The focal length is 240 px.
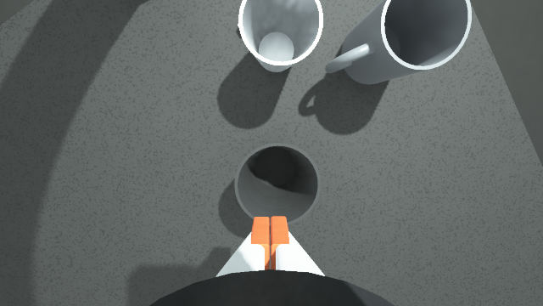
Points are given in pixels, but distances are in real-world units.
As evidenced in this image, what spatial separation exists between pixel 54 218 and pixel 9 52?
0.21 metres

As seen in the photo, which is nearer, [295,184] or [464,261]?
[295,184]

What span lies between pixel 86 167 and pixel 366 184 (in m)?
0.38

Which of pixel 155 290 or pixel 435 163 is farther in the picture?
pixel 155 290

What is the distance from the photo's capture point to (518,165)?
325 mm

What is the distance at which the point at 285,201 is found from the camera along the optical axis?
0.910 feet

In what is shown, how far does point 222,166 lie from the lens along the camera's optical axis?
316 millimetres

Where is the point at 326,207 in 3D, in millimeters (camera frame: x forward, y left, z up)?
(329, -76, -76)

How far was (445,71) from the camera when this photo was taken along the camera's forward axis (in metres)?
0.30

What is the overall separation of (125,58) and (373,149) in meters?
0.34

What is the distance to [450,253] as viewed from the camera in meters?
0.34

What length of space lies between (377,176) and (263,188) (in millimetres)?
157

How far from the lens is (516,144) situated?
1.049 ft

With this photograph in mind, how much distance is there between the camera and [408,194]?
32.8 cm

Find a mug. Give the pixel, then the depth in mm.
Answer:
(406, 36), 273 mm

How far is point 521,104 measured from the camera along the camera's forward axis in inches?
40.13

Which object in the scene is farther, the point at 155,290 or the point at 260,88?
the point at 155,290

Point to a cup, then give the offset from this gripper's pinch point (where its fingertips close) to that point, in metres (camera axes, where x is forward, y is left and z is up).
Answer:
[277, 183], offset (0.159, -0.010, 0.012)

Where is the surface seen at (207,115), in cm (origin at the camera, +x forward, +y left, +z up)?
(30.5, 8.3, 4.9)
